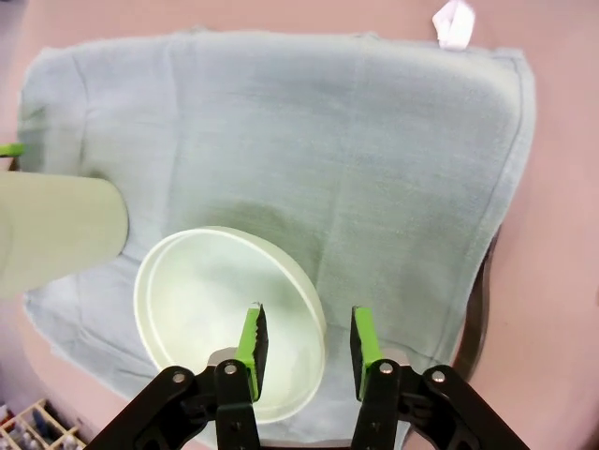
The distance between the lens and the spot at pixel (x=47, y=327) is 293 millimetres.
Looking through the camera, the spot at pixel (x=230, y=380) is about 95 millimetres away.
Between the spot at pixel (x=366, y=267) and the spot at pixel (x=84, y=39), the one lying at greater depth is the spot at pixel (x=84, y=39).
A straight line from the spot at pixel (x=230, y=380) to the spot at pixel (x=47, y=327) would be 332 millimetres long.
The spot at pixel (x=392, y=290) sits 185 millimetres from the camera.
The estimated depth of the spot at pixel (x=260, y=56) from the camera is 169 millimetres.
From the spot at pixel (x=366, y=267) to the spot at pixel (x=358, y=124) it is 78 millimetres.
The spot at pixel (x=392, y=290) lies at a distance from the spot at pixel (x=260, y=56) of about 149 millimetres.
